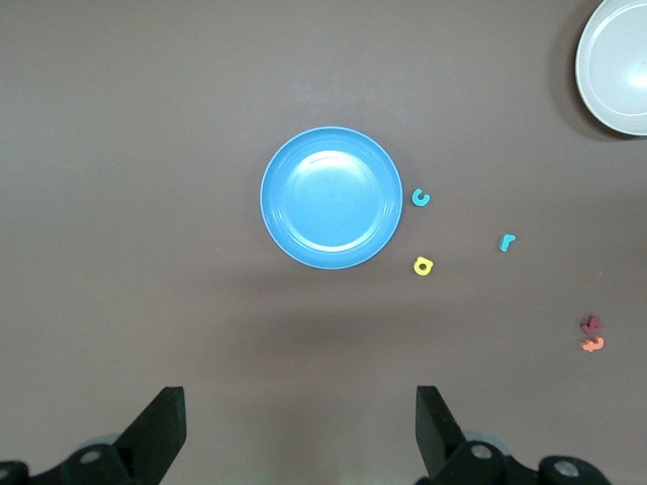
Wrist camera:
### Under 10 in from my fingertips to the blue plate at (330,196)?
no

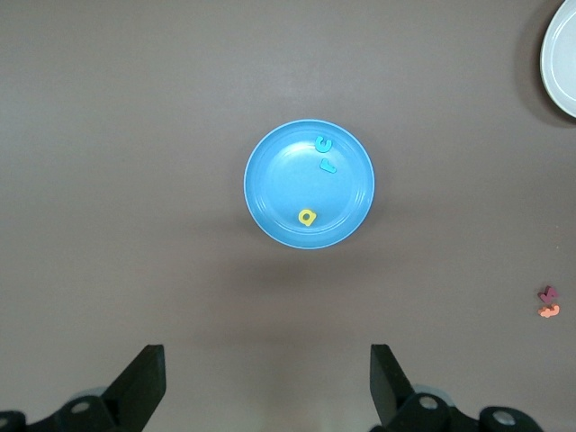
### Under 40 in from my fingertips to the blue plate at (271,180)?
yes

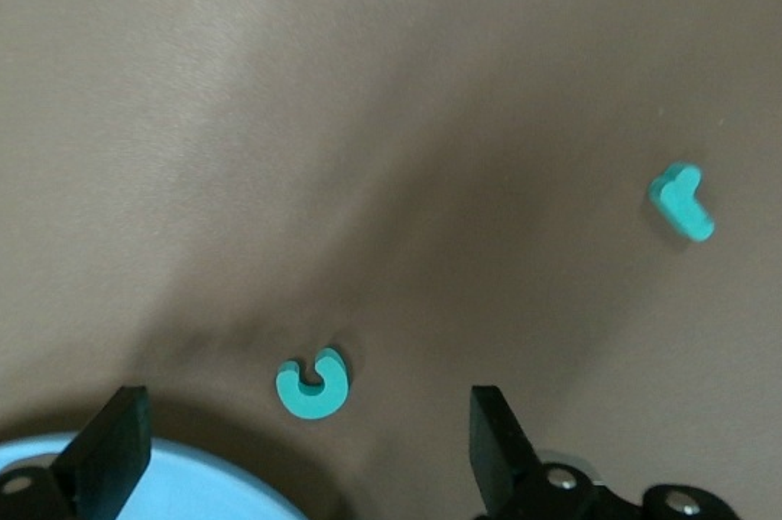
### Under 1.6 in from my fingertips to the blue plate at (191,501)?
no

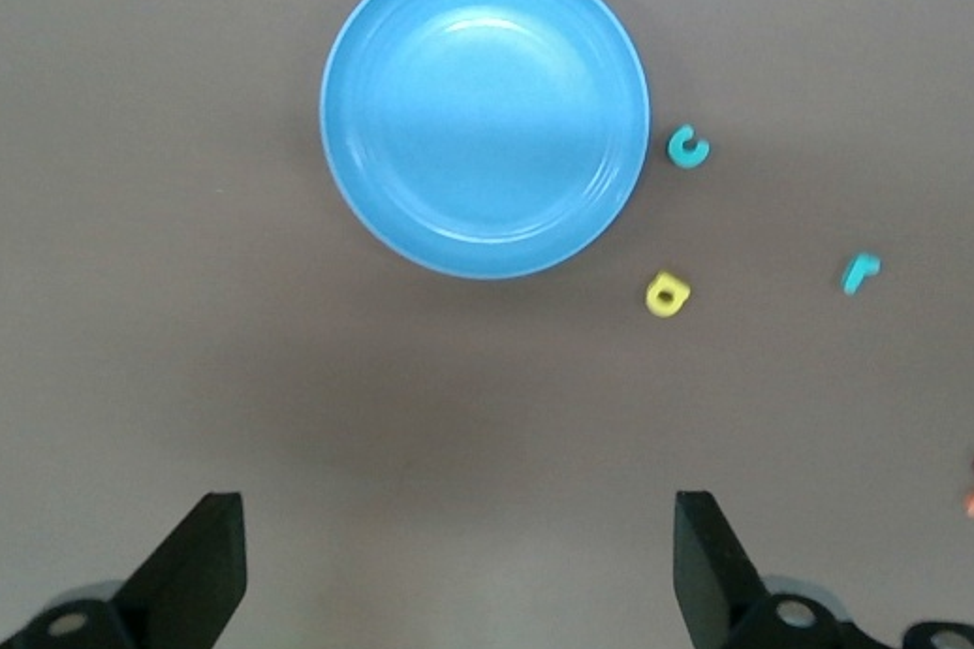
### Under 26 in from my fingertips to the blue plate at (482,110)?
yes

